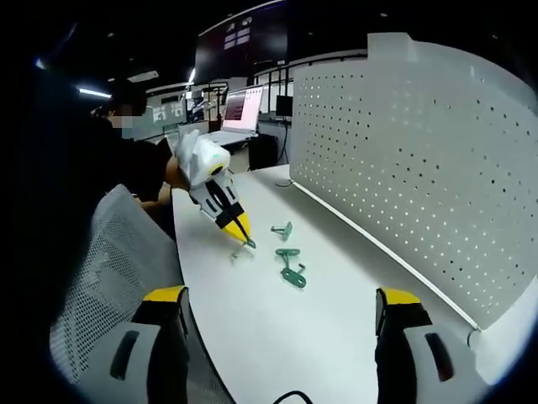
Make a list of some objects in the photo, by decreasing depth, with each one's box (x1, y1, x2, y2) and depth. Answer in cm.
- black monitor: [276, 95, 293, 116]; 248.1 cm
- silver laptop: [204, 85, 263, 146]; 76.9 cm

